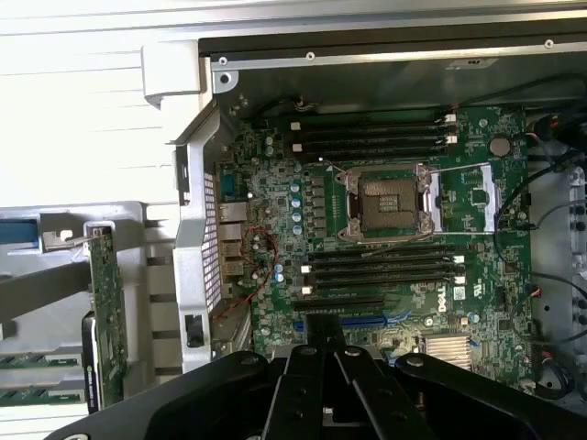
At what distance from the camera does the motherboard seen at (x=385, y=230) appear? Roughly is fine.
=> ~0.36 meters
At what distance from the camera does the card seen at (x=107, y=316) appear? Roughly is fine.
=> ~0.32 meters
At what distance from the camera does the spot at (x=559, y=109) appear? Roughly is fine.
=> ~0.36 meters
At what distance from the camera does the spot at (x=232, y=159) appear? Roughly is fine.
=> ~0.36 meters
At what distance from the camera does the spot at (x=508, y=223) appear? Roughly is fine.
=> ~0.36 meters
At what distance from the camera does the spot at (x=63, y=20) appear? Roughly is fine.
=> ~0.37 meters
